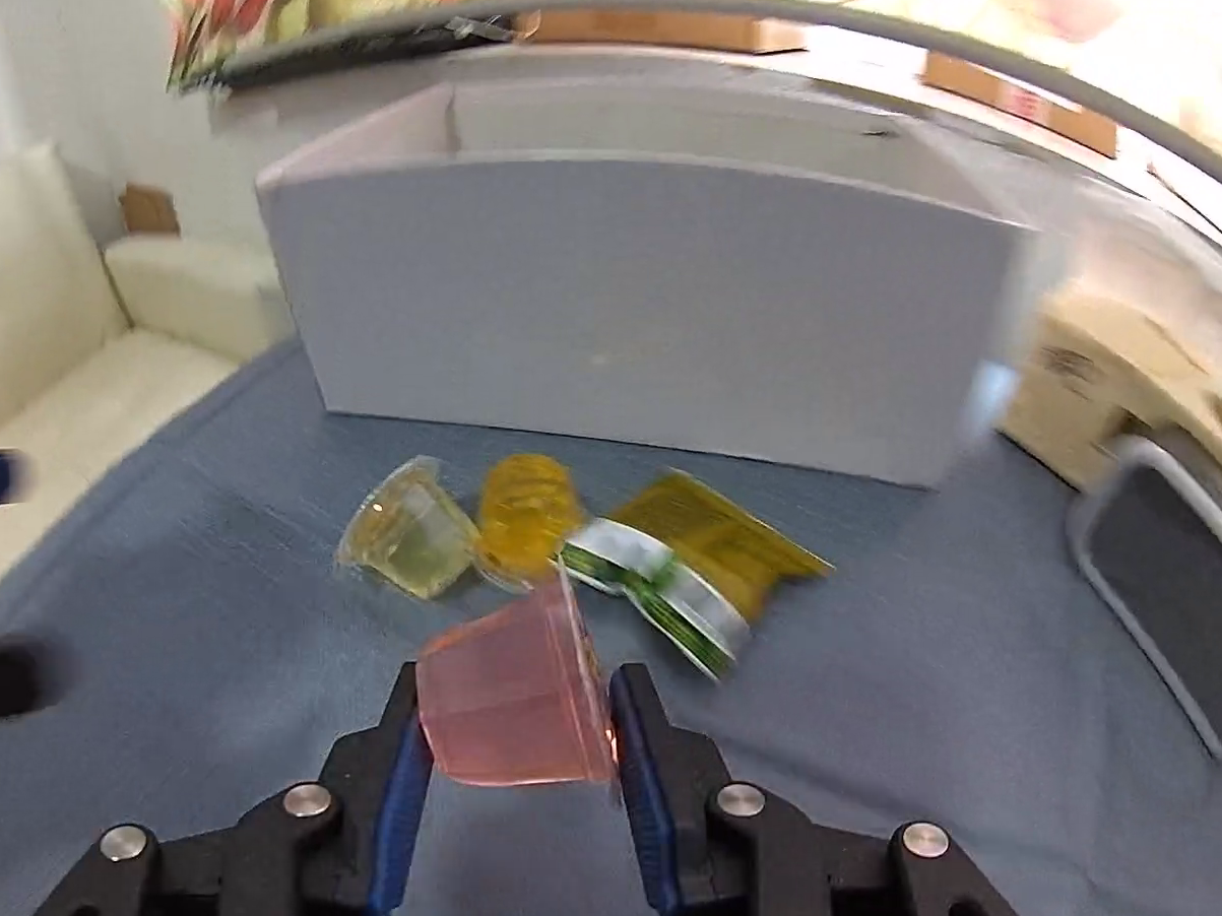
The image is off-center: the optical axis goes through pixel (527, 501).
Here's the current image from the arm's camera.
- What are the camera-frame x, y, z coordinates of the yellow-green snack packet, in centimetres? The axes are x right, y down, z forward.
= (4.9, 1.2, 18.5)
